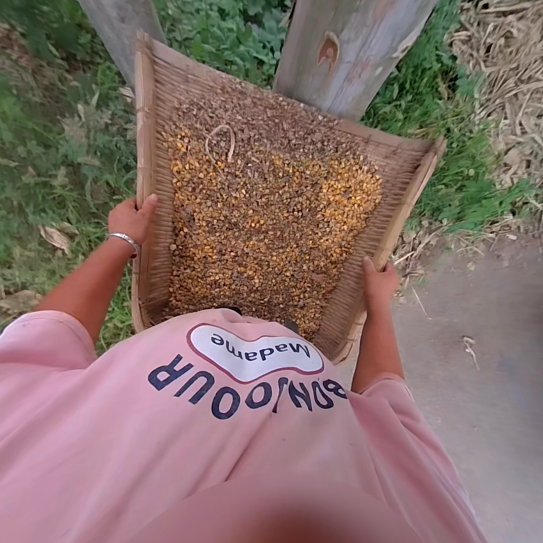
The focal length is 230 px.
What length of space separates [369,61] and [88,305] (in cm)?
61.9

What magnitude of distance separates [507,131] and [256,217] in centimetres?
193.0

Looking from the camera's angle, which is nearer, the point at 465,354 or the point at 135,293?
the point at 135,293

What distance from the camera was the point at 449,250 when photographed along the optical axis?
4.667ft

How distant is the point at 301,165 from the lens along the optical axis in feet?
1.665

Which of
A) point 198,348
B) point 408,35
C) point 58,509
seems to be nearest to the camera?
point 58,509

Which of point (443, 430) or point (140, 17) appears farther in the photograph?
point (443, 430)

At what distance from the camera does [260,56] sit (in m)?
0.952

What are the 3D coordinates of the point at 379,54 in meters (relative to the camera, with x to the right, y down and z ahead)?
(0.194, -0.390, 0.413)

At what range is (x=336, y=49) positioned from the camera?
15.87 inches

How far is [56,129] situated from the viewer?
3.293 feet

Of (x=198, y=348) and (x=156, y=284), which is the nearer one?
(x=198, y=348)

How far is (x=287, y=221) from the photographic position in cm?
52.7

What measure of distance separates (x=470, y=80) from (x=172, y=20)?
1746mm

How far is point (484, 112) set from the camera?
141.6 cm

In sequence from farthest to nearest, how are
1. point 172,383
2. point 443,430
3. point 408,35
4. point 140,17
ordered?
point 443,430
point 140,17
point 408,35
point 172,383

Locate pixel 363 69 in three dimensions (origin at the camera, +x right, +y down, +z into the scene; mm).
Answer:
(175, -386, 440)

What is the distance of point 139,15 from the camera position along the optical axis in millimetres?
785

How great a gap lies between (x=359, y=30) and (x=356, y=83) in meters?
0.092

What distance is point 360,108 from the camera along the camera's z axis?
52.2 centimetres

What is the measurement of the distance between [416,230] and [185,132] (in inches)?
53.69

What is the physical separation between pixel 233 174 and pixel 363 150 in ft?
1.000

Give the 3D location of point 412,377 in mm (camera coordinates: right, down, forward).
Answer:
(860, 648, 1405)
